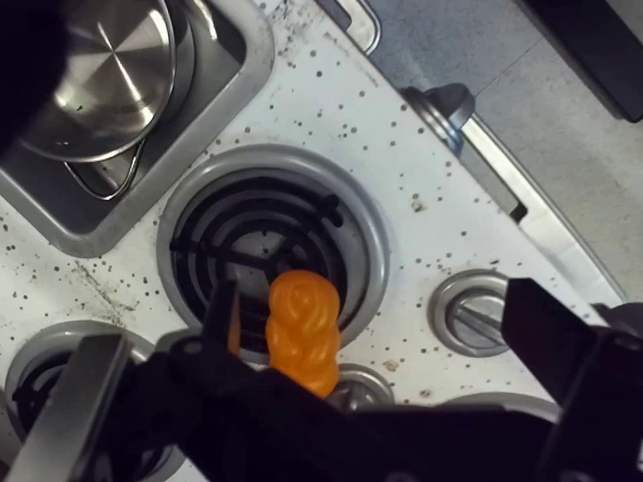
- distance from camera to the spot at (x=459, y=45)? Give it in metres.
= 0.781
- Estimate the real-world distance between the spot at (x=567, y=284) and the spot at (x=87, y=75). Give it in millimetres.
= 291
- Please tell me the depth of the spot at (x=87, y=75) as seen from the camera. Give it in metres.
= 0.274
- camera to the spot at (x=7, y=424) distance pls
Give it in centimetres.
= 34.6
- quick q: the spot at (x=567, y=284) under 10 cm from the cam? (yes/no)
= no
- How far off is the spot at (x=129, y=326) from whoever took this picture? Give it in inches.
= 12.4
